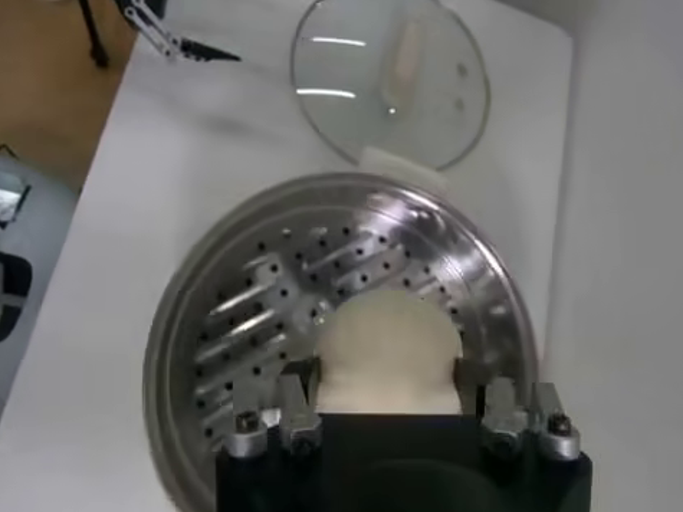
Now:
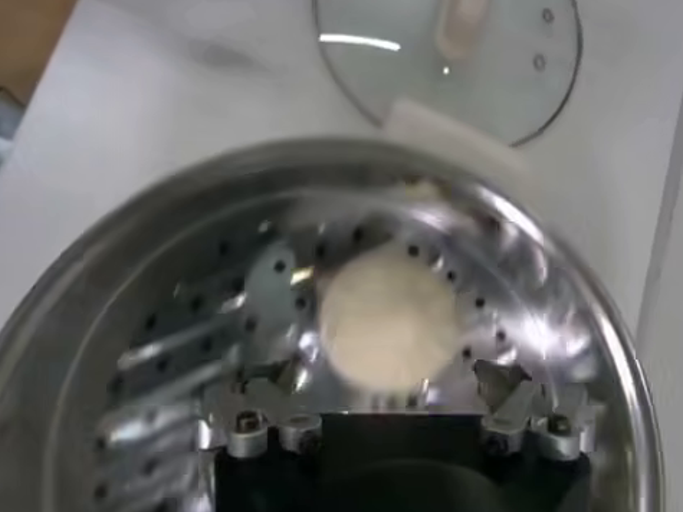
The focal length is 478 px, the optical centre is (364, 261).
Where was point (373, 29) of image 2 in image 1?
[335, 89]
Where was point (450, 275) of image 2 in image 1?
[407, 253]
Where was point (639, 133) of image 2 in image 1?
[537, 150]
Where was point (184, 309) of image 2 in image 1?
[240, 288]
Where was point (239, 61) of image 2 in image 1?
[239, 119]
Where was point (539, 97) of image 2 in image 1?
[462, 129]
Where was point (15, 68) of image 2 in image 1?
[3, 126]
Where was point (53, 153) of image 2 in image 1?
[109, 197]
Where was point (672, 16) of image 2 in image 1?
[553, 63]
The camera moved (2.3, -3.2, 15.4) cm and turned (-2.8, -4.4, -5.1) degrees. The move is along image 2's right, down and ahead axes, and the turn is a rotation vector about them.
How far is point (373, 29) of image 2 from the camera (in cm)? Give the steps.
Match in image 1: (335, 89)
Lens distortion: small
Corrected for the turn = (335, 89) rotated by (2.8, 4.4, 5.1) degrees = (388, 62)
Disparity in y = 62 - 29 = 33 px
Pixels from centre = 62 - 261 = -199 px
Depth = (focal length * move down - pixels from centre * move ahead) / disparity = (478 * (-3.2) - (-199) * 15.4) / 33 = (-1529.6 - (-3064.6)) / 33 = 1535 / 33 = 46.5 cm
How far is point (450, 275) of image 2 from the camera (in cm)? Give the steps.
Match in image 1: (407, 253)
Lens distortion: small
Corrected for the turn = (407, 253) rotated by (2.8, 4.4, 5.1) degrees = (446, 235)
Disparity in y = 235 - 275 = -40 px
Pixels from centre = 235 - 261 = -26 px
Depth = (focal length * move down - pixels from centre * move ahead) / disparity = (478 * (-3.2) - (-26) * 15.4) / (-40) = (-1529.6 - (-400.4)) / (-40) = -1129.2 / (-40) = 28.2 cm
